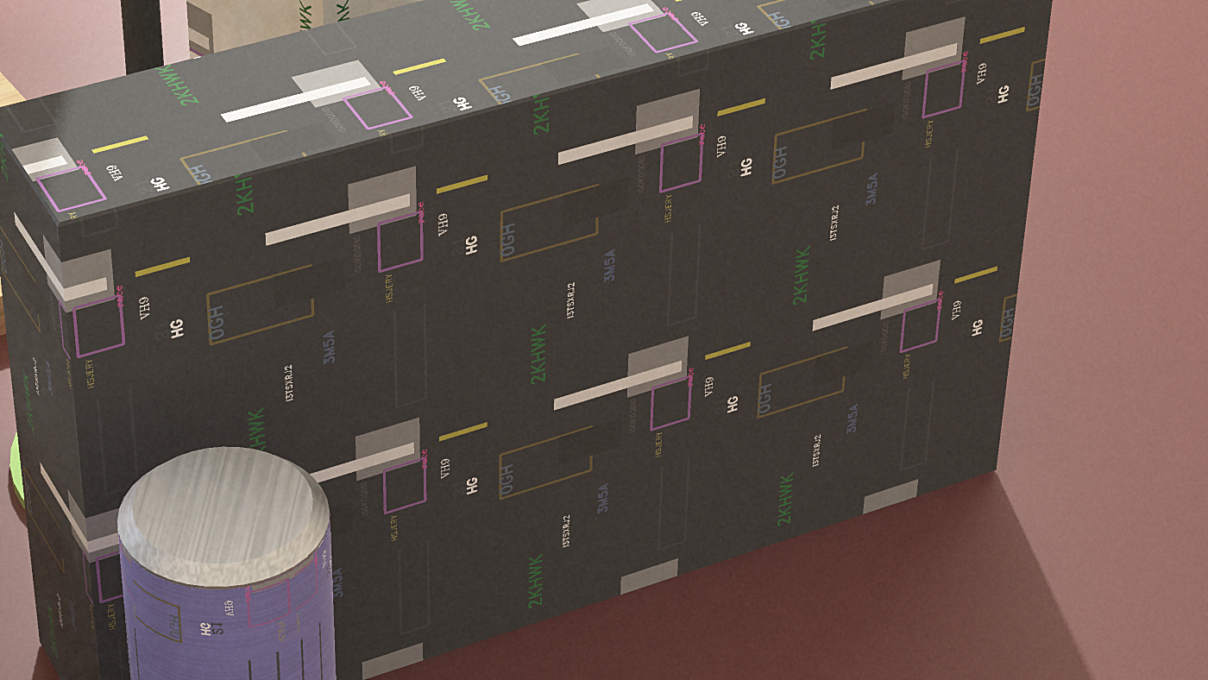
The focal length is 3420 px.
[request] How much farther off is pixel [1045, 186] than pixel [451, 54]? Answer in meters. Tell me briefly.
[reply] The distance from the camera to pixel [1045, 186] exceeds that to pixel [451, 54] by 0.287 m.
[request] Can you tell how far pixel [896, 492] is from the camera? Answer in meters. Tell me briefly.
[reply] Pixel [896, 492] appears at a camera distance of 1.065 m.
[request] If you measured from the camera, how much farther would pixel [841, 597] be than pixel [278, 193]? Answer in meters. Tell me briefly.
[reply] From the camera, pixel [841, 597] is more distant than pixel [278, 193] by 0.152 m.
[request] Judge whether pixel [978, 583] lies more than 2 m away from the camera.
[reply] No.
